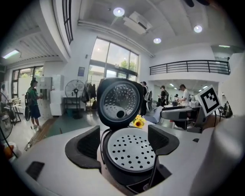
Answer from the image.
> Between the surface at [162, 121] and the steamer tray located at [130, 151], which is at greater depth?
the surface at [162, 121]
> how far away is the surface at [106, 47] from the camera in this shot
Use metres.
2.805 metres
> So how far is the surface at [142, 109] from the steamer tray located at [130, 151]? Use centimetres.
228.0 centimetres
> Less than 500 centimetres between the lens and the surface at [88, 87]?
yes
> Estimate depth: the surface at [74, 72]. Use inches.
80.7 inches
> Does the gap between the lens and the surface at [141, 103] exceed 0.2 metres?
yes
